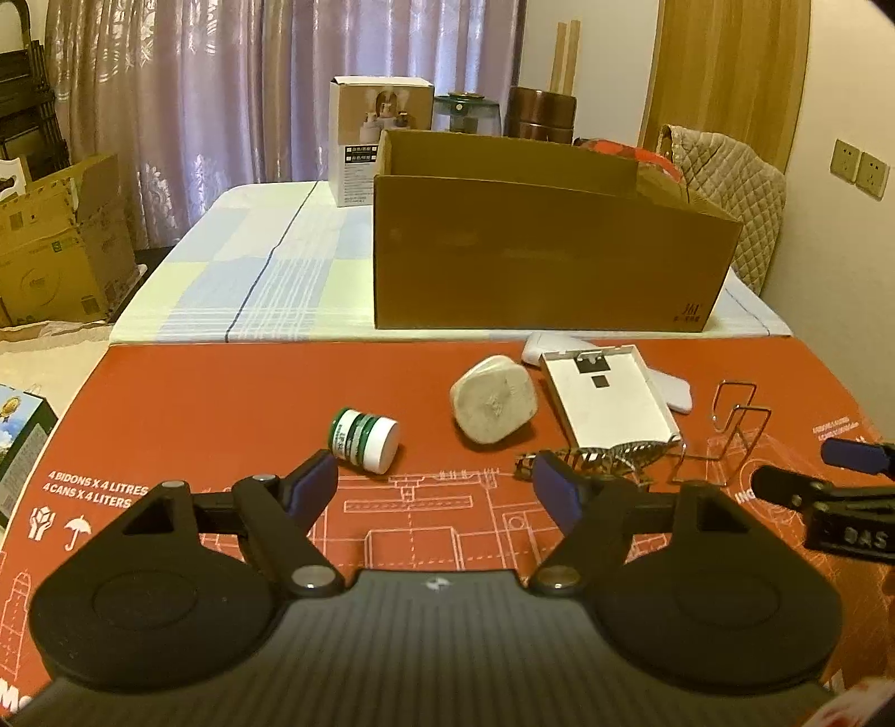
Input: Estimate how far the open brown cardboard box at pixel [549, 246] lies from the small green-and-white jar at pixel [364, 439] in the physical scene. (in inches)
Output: 8 inches
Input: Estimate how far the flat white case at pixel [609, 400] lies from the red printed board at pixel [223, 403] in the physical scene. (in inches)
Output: 11 inches
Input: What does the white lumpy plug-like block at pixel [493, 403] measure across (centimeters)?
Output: 5 centimeters
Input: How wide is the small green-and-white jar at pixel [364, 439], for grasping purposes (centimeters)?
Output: 4 centimeters
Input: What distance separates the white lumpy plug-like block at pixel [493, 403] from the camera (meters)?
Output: 0.24 meters
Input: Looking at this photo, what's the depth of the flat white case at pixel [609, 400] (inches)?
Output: 11 inches
